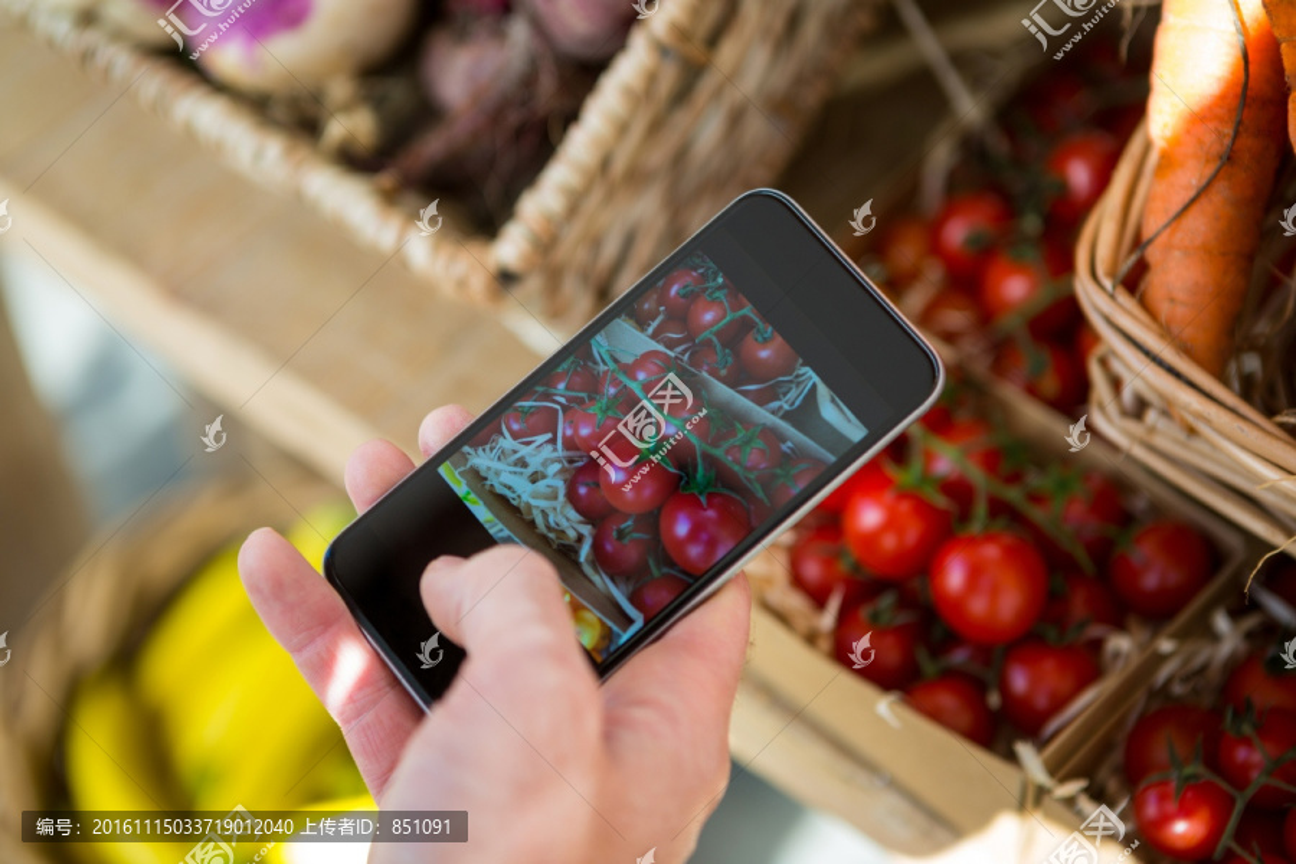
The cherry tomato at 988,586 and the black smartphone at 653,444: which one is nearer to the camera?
The black smartphone, by the look of it.
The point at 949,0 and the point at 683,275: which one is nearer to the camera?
The point at 683,275, by the look of it.
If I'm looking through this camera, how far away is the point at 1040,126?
Approximately 17.0 in.
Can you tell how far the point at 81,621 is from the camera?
Roughly 17.1 in.
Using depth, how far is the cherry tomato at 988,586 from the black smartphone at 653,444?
approx 4.5 in
